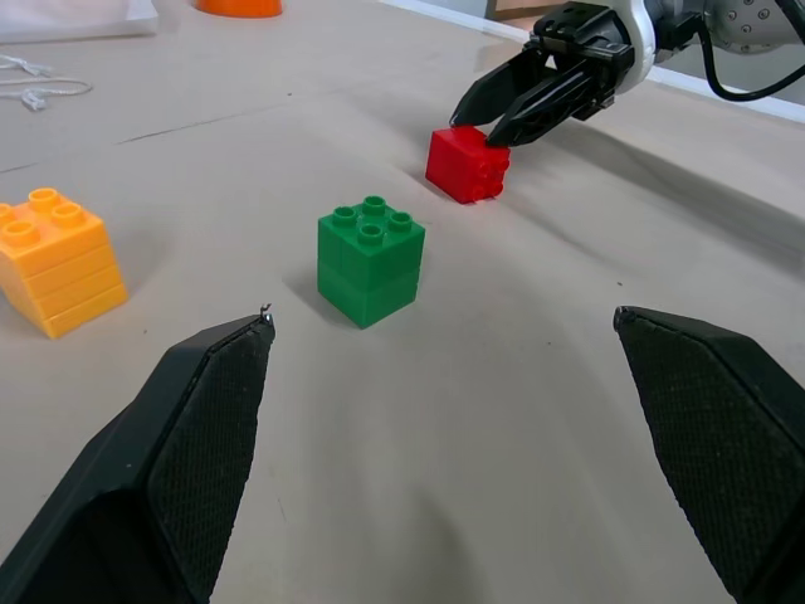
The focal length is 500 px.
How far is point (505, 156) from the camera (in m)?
0.285
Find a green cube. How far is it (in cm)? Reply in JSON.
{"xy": [369, 263], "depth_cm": 18.2}
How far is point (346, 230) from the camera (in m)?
0.191
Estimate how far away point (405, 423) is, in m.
0.168
